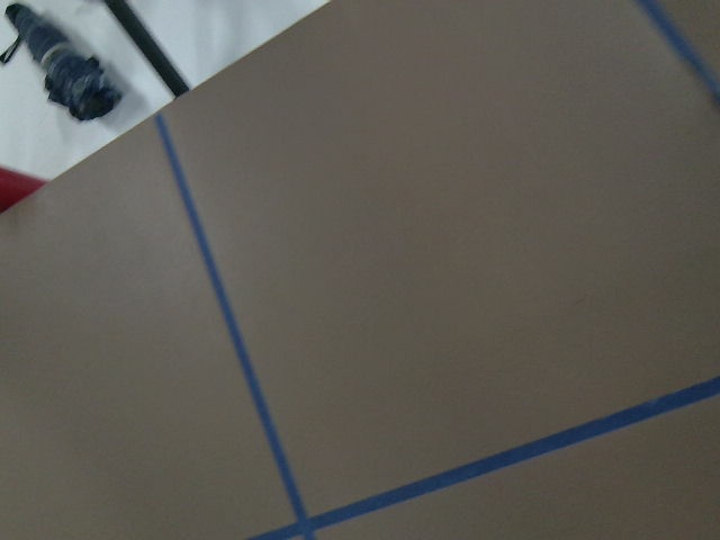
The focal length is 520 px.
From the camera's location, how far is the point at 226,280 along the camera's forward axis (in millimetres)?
459

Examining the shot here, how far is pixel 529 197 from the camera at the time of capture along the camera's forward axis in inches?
15.35

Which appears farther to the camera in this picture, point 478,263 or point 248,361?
point 248,361

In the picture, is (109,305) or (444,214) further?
(109,305)

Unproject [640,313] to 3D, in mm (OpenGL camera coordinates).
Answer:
(189, -27, -354)

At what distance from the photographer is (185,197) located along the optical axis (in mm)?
487

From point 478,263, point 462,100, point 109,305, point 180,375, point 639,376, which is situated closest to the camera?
point 639,376

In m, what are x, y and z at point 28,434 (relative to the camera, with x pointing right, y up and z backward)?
(-0.319, -0.155, -0.500)

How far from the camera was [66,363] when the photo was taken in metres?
0.499

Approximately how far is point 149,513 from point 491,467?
0.957ft

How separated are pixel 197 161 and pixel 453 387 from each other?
0.309 m

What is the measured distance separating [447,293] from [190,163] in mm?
271

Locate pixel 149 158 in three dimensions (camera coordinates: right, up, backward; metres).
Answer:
(-0.205, 0.112, -0.508)

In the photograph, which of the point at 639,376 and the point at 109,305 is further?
the point at 109,305

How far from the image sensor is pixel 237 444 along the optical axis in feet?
1.411

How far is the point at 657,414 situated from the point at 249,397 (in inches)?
11.85

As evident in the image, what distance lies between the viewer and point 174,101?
51.0cm

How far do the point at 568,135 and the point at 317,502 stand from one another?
336 millimetres

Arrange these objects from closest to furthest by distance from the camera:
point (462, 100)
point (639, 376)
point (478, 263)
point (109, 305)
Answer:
point (639, 376) < point (478, 263) < point (462, 100) < point (109, 305)

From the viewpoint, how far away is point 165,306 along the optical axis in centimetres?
47.4

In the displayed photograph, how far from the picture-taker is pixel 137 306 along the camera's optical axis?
0.484 meters

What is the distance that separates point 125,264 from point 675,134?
1.545 ft

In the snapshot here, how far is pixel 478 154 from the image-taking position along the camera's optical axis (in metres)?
0.407
